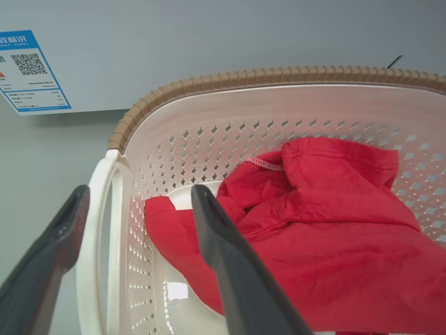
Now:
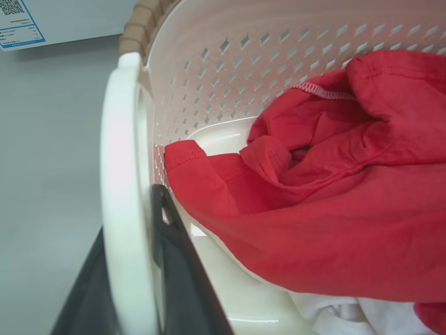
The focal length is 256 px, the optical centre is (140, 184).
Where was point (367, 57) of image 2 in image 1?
moved
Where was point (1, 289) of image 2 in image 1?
out of view
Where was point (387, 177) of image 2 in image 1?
moved
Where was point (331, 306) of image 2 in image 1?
out of view
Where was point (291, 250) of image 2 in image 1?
out of view
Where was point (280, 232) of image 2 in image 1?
out of view
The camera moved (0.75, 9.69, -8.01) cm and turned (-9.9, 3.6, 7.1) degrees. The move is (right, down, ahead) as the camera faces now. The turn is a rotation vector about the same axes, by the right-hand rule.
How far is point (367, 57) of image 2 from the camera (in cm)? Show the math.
Match in image 1: it moved, so can't triangulate
Depth by eye ≈ 15.3 cm
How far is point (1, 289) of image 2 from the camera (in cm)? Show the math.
Match in image 1: out of view, so can't triangulate
Depth by eye ≈ 32.2 cm
